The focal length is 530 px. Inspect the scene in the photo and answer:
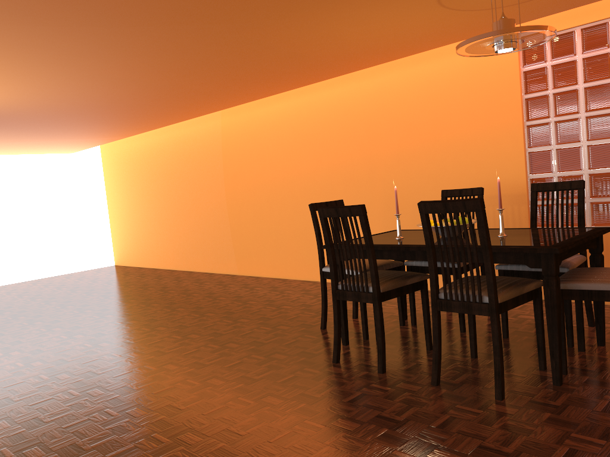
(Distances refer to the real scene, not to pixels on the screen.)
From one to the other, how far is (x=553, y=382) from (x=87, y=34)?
8.43 feet

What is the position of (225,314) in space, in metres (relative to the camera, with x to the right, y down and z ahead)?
(-0.61, 0.66, 4.02)

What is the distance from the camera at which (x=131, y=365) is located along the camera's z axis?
9.81 ft

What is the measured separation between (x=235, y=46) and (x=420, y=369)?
1.96 m

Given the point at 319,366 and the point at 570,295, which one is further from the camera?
the point at 319,366

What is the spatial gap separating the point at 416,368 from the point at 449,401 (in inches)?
16.2

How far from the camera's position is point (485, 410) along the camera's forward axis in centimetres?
200

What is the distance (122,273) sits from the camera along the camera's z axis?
7018 millimetres

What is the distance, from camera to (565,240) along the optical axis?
222 centimetres

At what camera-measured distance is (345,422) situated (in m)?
2.01

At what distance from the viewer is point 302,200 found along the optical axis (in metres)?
5.04

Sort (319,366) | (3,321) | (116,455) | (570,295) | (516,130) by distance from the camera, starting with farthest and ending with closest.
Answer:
(3,321) > (516,130) > (319,366) > (570,295) > (116,455)

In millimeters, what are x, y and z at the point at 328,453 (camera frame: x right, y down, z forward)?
(80, 764, 1795)

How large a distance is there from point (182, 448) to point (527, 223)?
267 cm

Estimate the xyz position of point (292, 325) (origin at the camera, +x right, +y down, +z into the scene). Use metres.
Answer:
(-0.08, 0.65, 3.50)

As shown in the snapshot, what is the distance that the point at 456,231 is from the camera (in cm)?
269

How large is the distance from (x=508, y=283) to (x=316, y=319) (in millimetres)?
1630

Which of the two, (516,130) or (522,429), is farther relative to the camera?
(516,130)

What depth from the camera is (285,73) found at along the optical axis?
372 centimetres

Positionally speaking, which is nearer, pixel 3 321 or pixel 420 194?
pixel 420 194

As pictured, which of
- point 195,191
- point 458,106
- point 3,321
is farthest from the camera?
point 195,191

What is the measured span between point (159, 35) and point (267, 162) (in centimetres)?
277

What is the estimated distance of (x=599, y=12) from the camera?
3.11 metres
